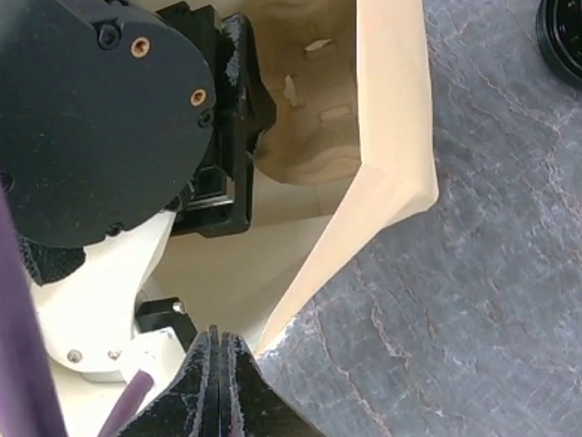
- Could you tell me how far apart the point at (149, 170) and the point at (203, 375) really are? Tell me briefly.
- The distance is about 0.049 m.
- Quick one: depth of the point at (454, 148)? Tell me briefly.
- 0.409 m from the camera.
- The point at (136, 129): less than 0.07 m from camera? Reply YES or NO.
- NO
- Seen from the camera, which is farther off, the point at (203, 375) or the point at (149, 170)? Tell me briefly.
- Probably the point at (149, 170).
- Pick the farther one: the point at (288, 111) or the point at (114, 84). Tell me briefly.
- The point at (288, 111), by depth.
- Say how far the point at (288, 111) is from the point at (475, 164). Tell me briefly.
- About 0.135 m.
